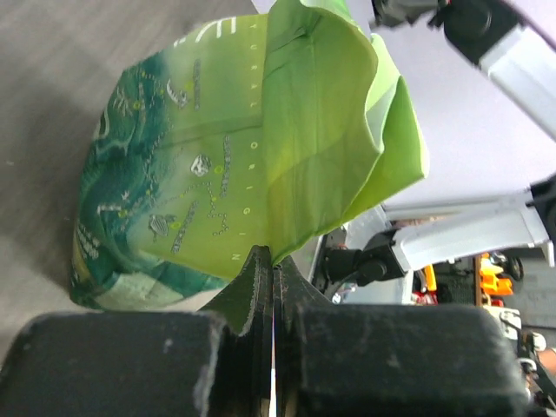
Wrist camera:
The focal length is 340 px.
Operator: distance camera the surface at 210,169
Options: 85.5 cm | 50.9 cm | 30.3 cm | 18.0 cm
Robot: 18.0 cm
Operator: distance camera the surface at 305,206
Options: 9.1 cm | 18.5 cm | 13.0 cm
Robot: 13.0 cm
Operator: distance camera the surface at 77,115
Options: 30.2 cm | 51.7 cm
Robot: 30.2 cm
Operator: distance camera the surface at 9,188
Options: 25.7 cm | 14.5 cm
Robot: 25.7 cm
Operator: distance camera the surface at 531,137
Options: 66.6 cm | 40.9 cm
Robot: 66.6 cm
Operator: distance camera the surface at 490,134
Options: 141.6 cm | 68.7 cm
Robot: 68.7 cm
